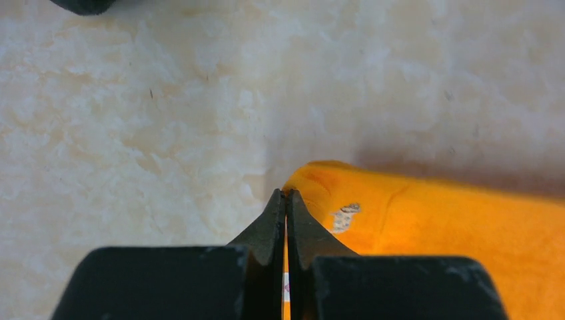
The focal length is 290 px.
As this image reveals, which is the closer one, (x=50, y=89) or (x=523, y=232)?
(x=523, y=232)

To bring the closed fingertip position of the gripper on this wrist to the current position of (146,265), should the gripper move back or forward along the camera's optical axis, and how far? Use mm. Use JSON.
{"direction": "back", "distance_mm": 117}

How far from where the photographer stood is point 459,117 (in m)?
0.242

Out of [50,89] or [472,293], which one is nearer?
[472,293]

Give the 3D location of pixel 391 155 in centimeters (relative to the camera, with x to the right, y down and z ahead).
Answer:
(9.1, -0.4, 25.1)

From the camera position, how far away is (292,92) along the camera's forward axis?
254 mm

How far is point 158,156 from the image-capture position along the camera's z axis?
272mm

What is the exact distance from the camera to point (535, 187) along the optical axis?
241 mm

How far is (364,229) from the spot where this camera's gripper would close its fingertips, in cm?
10.7

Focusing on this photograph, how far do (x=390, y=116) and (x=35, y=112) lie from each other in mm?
338

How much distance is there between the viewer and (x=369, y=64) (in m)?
0.245

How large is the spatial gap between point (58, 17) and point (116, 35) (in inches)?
2.35

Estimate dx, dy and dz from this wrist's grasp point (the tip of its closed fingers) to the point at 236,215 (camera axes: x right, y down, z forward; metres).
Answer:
(-0.048, 0.033, 0.121)

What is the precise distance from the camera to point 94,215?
28.4 centimetres

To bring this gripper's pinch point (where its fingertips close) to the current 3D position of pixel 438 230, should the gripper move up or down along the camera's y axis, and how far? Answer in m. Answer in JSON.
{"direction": "down", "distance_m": 0.037}

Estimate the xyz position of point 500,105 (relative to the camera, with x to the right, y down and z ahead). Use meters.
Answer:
(0.178, -0.045, 0.238)

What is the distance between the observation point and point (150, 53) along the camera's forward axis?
26.3 cm

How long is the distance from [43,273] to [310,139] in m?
0.309

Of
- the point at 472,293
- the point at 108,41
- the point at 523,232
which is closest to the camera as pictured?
the point at 472,293

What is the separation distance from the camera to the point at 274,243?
82 millimetres

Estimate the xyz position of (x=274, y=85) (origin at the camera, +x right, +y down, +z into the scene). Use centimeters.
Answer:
(-1.2, -6.6, 25.5)

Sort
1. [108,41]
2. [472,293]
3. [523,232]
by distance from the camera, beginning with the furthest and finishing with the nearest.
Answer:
[108,41], [523,232], [472,293]

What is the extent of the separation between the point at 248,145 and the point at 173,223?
10.7 centimetres

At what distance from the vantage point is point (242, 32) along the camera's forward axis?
25.3 centimetres

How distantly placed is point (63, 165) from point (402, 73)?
1.089 ft

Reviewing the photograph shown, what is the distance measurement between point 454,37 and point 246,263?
272 mm

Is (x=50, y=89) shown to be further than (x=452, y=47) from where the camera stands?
Yes
